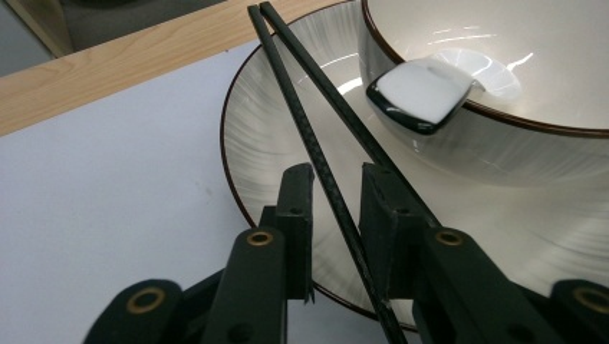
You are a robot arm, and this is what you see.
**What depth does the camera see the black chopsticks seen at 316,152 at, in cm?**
10.1 cm

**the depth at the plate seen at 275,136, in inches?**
6.1 in

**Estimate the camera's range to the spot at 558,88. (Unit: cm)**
13.4 cm

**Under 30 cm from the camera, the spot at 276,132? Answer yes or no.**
yes

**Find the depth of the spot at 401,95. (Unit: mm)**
63 mm

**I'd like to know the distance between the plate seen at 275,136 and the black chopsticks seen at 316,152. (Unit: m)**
0.059 m

